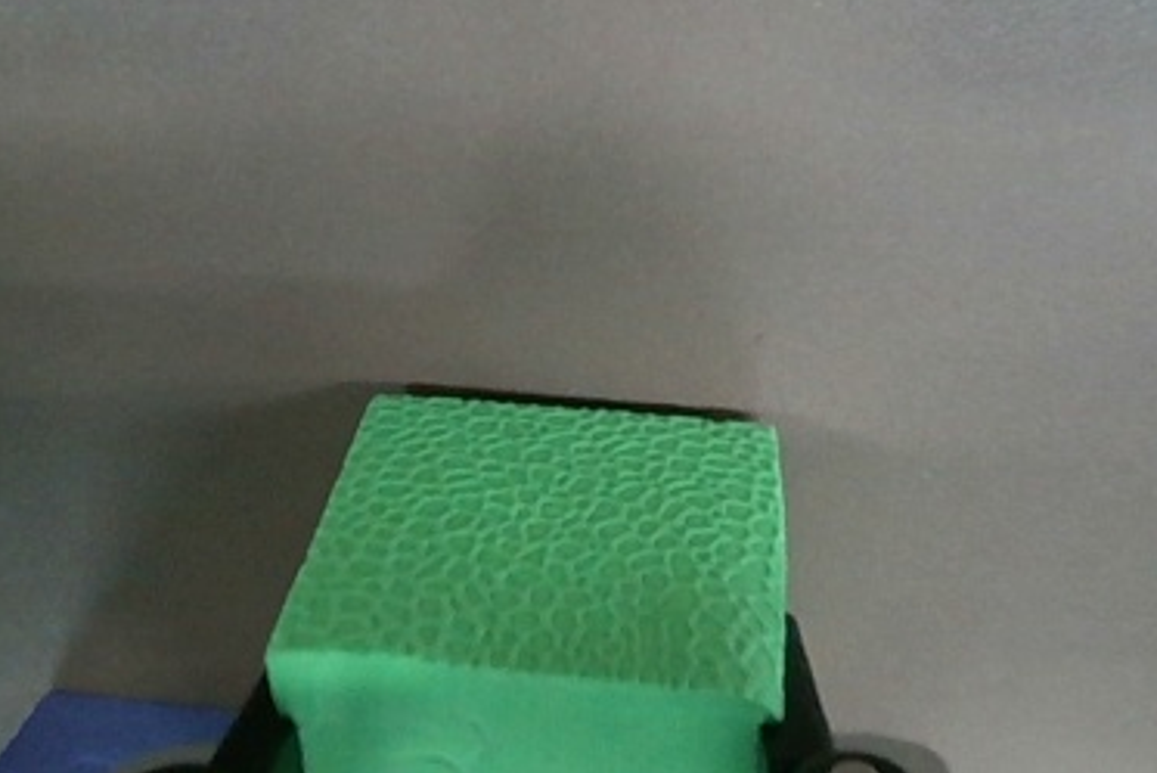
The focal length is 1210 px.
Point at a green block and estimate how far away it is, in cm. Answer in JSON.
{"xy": [528, 650], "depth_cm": 12.6}
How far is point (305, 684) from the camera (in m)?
0.130
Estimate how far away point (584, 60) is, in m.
0.170
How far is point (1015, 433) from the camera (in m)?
0.184
